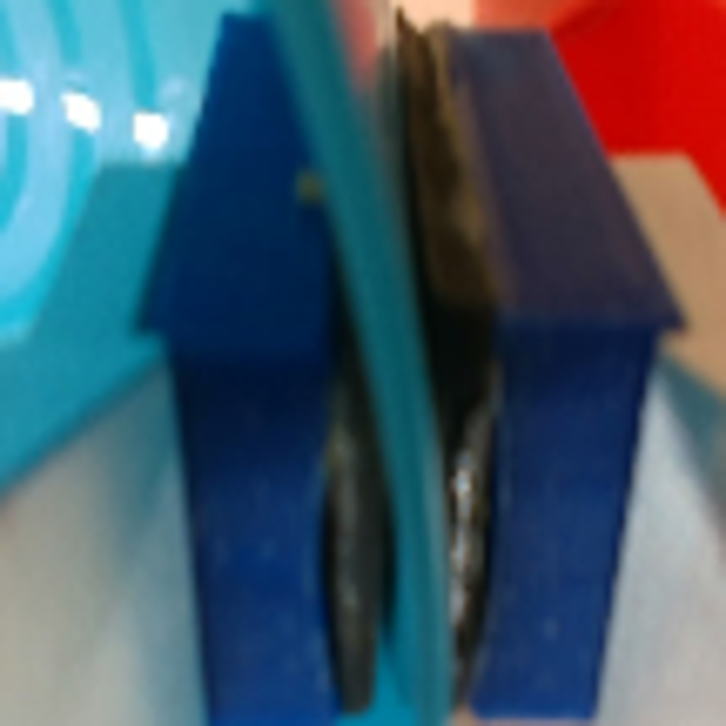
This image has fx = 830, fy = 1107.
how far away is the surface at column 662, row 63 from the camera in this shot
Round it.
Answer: Seen from the camera, the surface at column 662, row 63 lies at a depth of 24 cm.
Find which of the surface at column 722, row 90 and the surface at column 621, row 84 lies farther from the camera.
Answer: Comparing the surface at column 621, row 84 and the surface at column 722, row 90, the more distant object is the surface at column 621, row 84.
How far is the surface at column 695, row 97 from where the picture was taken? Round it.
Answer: The surface at column 695, row 97 lies at roughly 23 cm from the camera.
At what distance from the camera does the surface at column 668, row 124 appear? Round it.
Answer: The estimated depth of the surface at column 668, row 124 from the camera is 23 cm.
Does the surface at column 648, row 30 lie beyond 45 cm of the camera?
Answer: No
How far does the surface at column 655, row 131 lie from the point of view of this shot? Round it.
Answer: The distance between the lens and the surface at column 655, row 131 is 24 cm.
